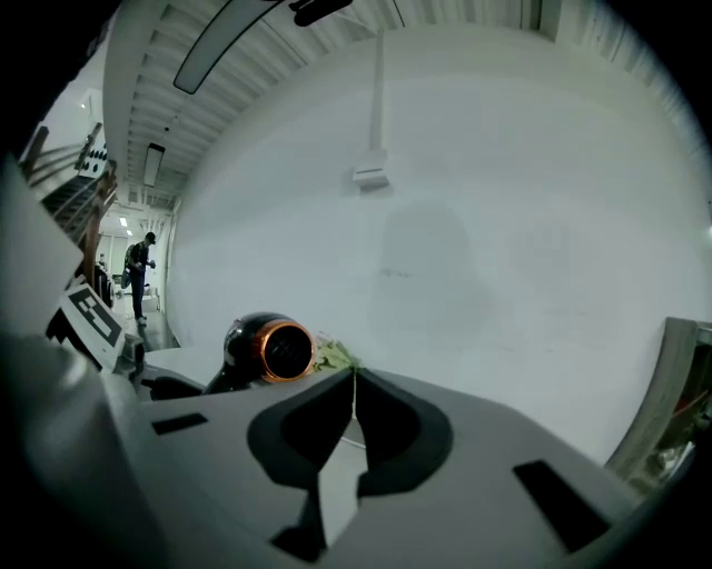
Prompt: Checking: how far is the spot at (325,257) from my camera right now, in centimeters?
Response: 46.0 cm

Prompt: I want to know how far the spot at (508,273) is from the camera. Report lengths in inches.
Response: 10.9 in

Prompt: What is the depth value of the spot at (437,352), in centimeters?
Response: 33.5 cm

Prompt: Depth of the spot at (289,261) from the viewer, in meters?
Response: 0.519 m

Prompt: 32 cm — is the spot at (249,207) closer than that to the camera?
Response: no

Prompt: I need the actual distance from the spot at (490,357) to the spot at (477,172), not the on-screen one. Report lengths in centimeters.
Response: 41.6 cm

